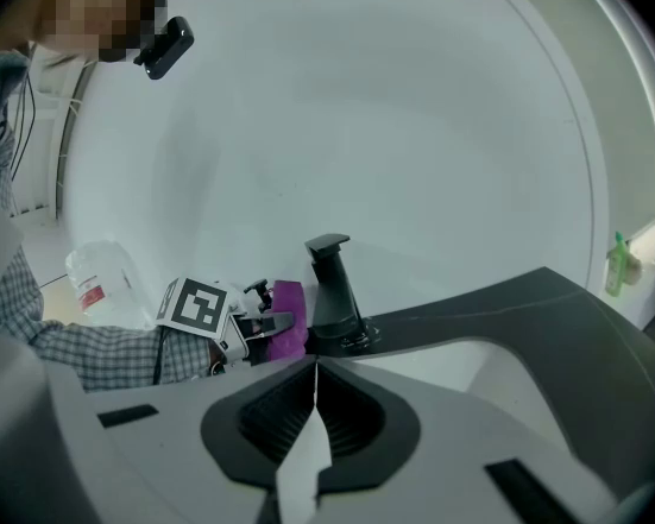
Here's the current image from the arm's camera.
point (291,218) observed depth (m): 0.32
point (265,283) observed depth (m): 0.35
point (301,334) observed depth (m): 0.29
